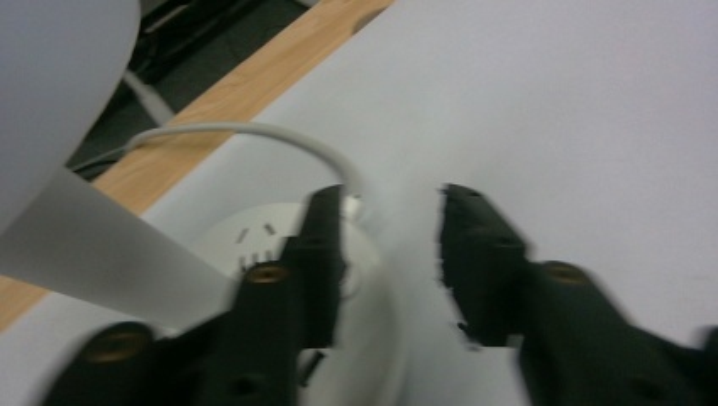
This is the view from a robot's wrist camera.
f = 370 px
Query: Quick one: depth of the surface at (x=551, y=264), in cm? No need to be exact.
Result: 7 cm
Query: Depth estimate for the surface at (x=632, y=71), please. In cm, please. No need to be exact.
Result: 20 cm
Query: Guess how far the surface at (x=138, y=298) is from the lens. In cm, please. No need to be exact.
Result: 9 cm
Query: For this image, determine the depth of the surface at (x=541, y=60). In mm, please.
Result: 220 mm
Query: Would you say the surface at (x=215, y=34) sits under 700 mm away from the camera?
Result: no
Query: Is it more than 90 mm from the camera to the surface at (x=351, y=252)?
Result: yes
